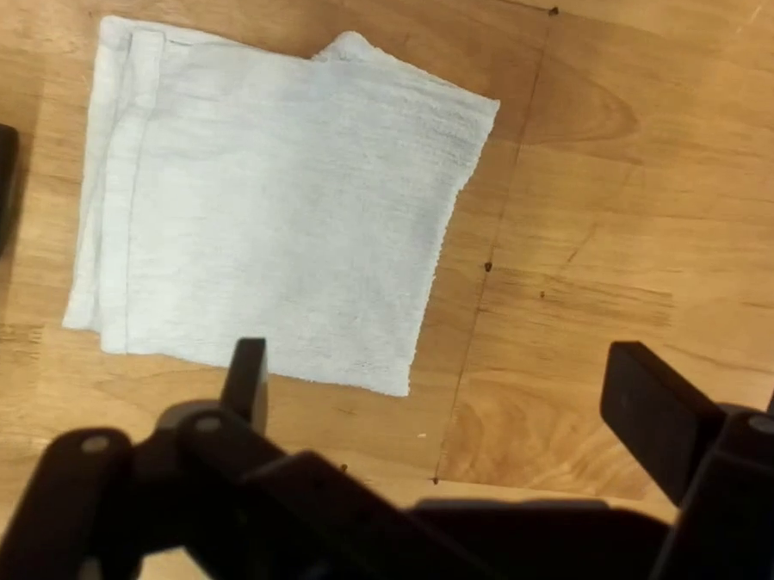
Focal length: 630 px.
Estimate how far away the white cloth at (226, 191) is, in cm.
36.8
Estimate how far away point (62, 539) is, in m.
0.086
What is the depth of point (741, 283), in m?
0.426
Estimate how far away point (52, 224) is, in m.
0.365
